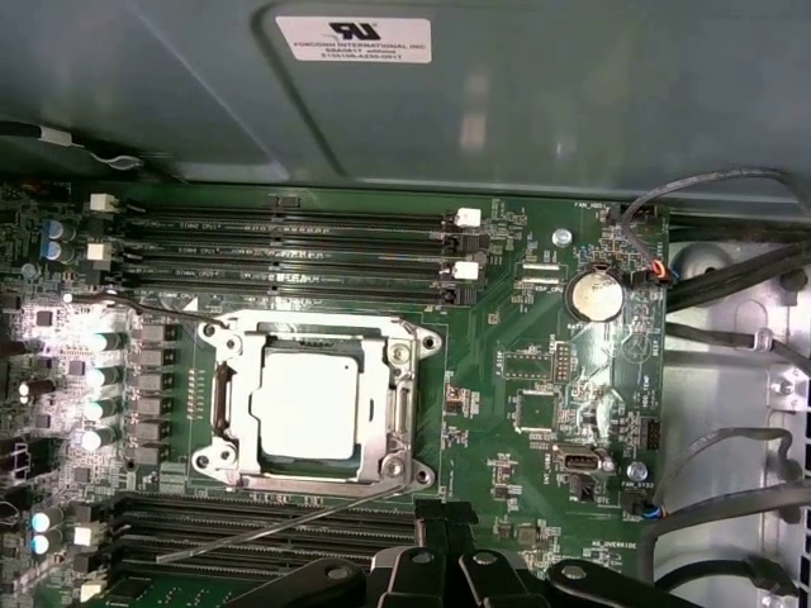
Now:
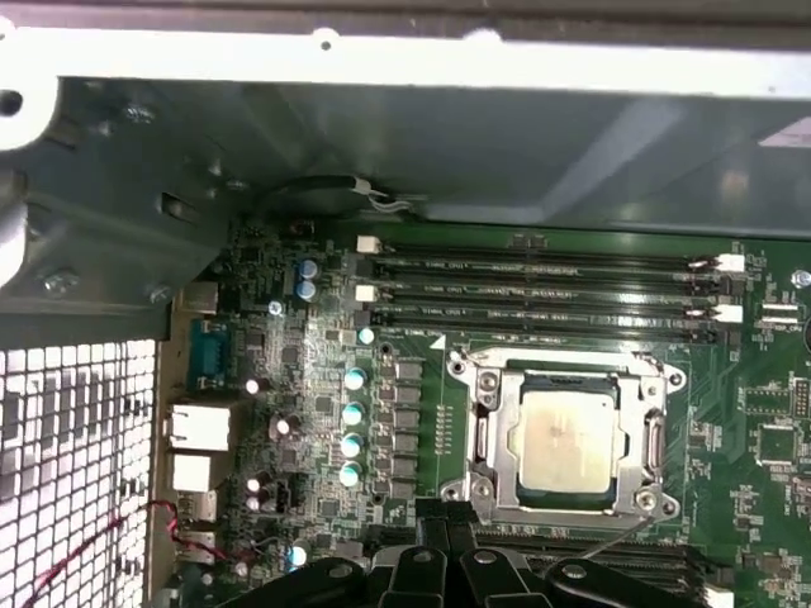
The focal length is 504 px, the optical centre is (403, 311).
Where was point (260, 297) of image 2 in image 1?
[17, 259]
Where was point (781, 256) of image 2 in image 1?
[541, 214]
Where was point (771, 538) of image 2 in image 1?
[529, 509]
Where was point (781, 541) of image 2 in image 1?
[539, 511]
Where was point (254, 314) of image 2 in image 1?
[10, 277]
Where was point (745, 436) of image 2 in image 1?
[504, 402]
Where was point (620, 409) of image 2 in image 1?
[364, 373]
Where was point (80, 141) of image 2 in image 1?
out of view
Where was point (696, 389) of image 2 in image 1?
[453, 353]
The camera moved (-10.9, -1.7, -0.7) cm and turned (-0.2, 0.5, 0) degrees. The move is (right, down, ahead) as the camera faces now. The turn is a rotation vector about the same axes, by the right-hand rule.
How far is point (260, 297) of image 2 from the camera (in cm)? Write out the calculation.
Same point in image 1: (17, 259)
Lens distortion: small
Without the rotation = (17, 259) rotated by (0.2, -0.5, 0) degrees = (10, 257)
Shift in x = 10 - 260 = -250 px
Pixels from centre = 10 - 403 = -393 px
Depth = (focal length * move right - pixels from centre * move ahead) / shift = (504 * (-10.9) - (-393) * (-0.7)) / (-250) = (-5493.6 - 275.1) / (-250) = -5768.7 / (-250) = 23.1 cm
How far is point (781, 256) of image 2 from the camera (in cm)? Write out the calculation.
Same point in image 1: (541, 214)
Lens distortion: small
Without the rotation = (541, 214) rotated by (0.2, -0.5, 0) degrees = (536, 212)
Shift in x = 536 - 781 = -245 px
Pixels from centre = 536 - 403 = 133 px
Depth = (focal length * move right - pixels from centre * move ahead) / shift = (504 * (-10.9) - 133 * (-0.7)) / (-245) = (-5493.6 - (-93.1)) / (-245) = -5400.5 / (-245) = 22.0 cm
